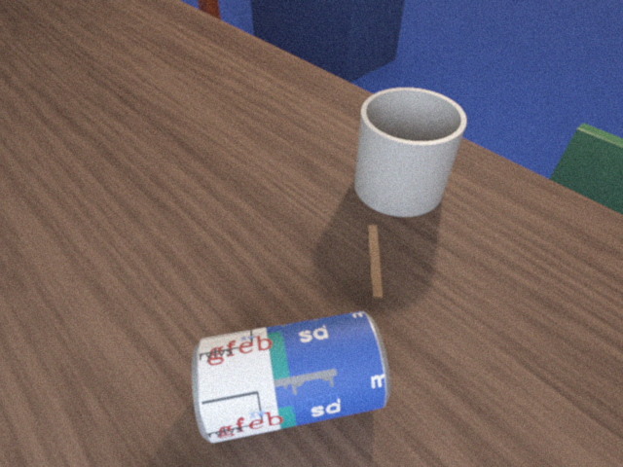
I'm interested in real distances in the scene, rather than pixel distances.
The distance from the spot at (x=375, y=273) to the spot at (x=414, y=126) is 183 mm.
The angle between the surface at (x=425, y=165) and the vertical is 0 degrees.
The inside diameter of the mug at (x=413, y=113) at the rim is 91 mm.
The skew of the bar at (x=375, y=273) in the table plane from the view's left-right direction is 87 degrees.
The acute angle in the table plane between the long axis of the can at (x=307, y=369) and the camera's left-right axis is 11 degrees.
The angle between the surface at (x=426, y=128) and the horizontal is 90 degrees.
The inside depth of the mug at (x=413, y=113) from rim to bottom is 89 mm.
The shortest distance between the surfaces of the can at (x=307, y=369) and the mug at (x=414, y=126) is 150 mm.
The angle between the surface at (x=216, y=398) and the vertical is 55 degrees.
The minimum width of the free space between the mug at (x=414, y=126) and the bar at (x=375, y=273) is 23 mm.
